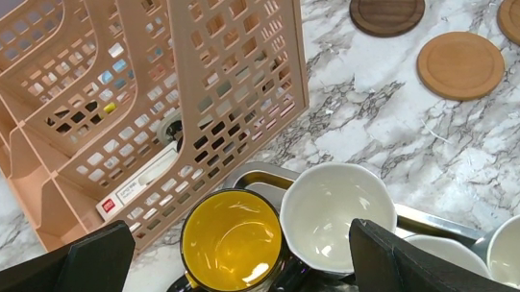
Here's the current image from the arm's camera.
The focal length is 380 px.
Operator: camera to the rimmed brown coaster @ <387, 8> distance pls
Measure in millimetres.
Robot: about 464 mm
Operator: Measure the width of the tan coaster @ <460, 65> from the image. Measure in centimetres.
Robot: about 9.1 cm
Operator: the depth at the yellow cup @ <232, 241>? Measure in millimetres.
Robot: about 390 mm
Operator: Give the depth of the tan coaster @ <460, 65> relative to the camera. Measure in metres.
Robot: about 0.419 m
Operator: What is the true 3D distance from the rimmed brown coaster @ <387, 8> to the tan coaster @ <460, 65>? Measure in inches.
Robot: about 4.6 in
